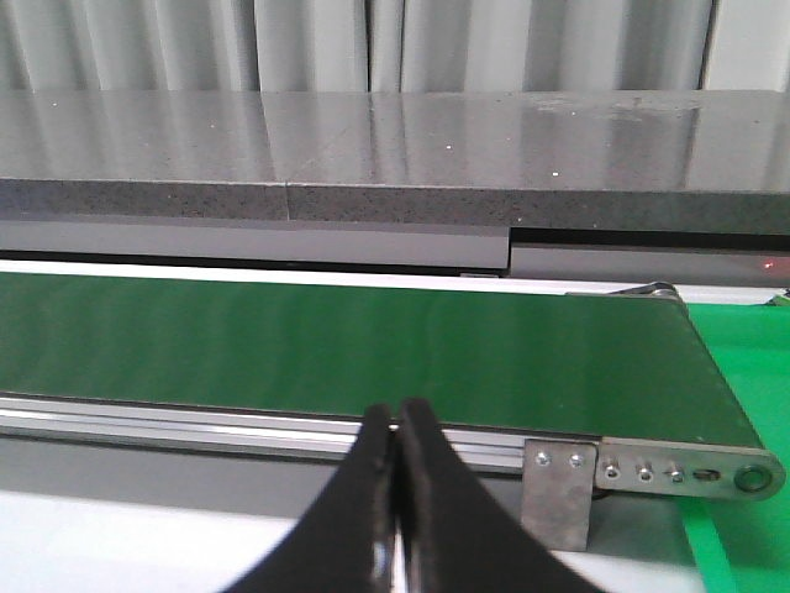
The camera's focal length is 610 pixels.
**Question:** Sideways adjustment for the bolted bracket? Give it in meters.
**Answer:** right 0.077 m

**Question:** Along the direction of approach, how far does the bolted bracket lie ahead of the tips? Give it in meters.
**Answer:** 0.149 m

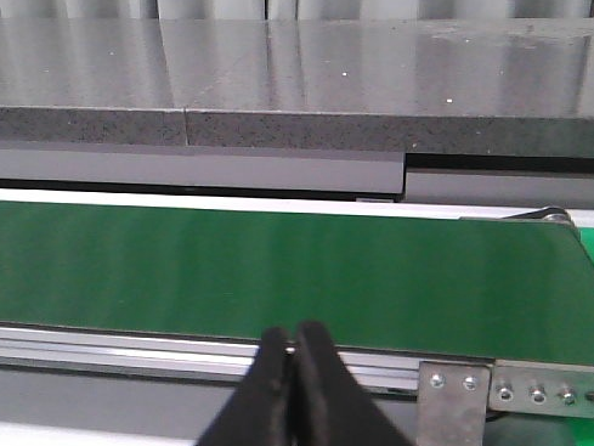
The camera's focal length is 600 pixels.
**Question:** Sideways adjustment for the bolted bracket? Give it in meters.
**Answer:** right 0.077 m

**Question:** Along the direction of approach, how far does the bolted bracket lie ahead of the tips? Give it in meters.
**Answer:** 0.149 m

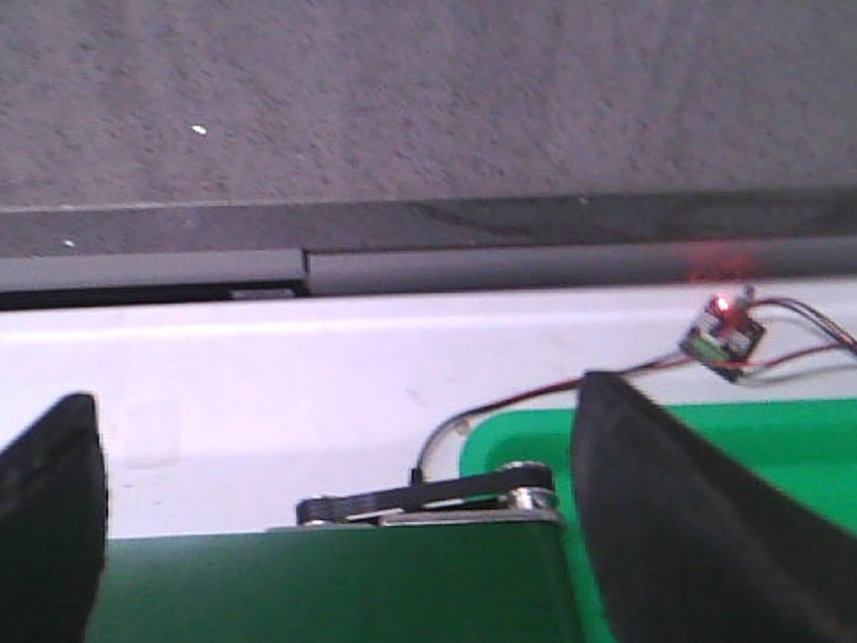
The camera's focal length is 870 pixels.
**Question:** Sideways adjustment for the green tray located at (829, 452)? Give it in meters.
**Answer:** right 0.254 m

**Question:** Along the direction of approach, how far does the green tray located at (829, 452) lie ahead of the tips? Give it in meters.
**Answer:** 0.288 m

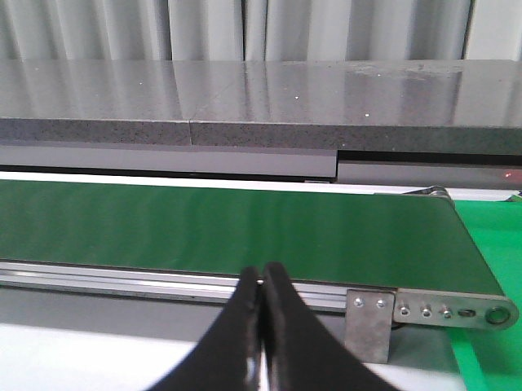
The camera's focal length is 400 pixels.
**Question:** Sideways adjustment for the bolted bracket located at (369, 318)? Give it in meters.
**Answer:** right 0.079 m

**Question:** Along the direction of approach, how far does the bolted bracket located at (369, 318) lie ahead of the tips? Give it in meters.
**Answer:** 0.151 m

